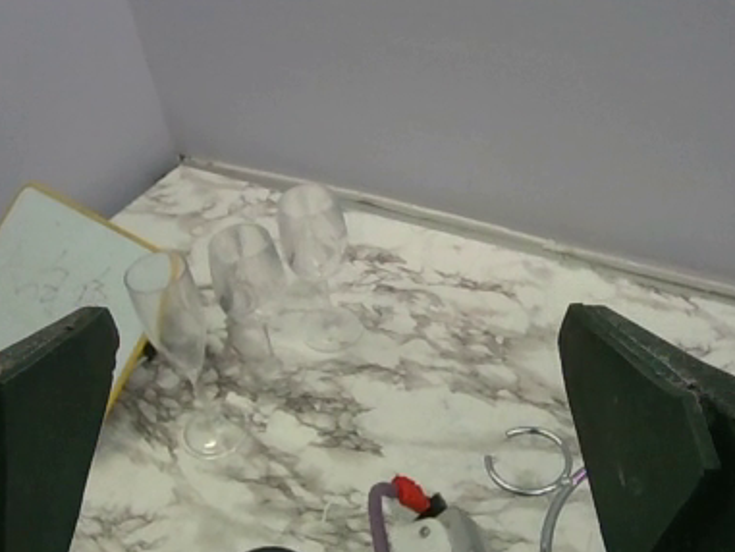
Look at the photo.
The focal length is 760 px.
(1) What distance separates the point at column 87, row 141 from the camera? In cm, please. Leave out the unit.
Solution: 106
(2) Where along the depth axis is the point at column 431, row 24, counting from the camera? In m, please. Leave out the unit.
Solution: 0.83
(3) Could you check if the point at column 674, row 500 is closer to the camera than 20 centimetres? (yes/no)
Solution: Yes
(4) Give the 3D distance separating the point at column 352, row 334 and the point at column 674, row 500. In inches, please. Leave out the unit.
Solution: 30
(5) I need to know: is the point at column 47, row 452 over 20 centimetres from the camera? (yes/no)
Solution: No
